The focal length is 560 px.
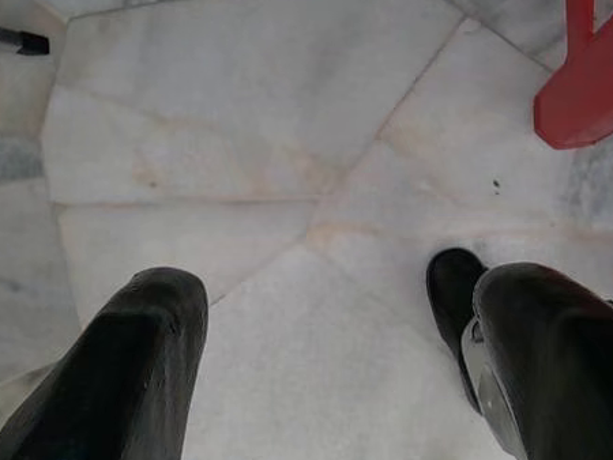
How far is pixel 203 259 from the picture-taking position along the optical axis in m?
0.67

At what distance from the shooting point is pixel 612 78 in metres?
0.45

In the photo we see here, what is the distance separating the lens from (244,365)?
25.96 inches

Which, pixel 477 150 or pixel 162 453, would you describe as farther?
pixel 477 150

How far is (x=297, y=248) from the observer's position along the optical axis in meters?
0.66

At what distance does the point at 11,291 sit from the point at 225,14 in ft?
1.46

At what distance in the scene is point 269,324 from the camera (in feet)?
2.15

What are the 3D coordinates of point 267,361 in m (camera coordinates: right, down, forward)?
(-0.046, 0.158, 0.655)

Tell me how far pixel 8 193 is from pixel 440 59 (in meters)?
0.56

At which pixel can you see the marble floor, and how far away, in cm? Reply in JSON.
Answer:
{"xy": [240, 112], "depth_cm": 66.9}

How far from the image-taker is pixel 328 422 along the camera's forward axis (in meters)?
0.64

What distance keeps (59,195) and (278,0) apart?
362 mm

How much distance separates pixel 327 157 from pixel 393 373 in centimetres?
26.2

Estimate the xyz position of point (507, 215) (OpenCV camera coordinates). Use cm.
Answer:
(22.6, -1.5, 62.3)

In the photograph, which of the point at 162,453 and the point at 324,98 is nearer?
the point at 162,453

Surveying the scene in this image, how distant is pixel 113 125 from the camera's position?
0.69m

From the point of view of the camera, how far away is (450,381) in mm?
622
